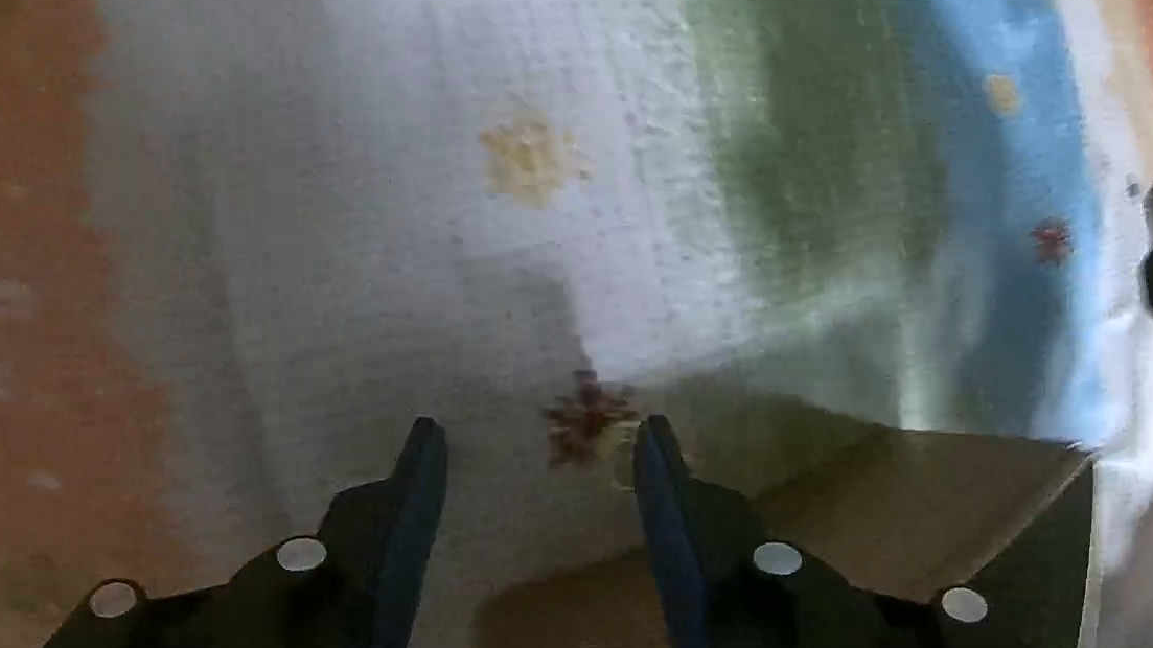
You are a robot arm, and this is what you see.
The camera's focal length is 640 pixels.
How far should the jaws open to grab the yellow snowflake motif at (532, 159)?
Options: 2.1 cm | 1.0 cm
2.1 cm

Along the viewing direction, how far away is the yellow snowflake motif at (532, 159)?
Options: 13.5 cm | 6.8 cm
13.5 cm

